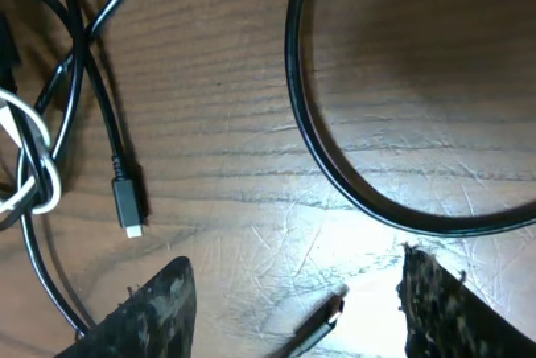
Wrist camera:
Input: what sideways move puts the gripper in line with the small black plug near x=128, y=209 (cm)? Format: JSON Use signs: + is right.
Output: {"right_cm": -6.7}
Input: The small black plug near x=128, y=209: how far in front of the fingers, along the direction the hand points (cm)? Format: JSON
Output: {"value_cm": 8.0}
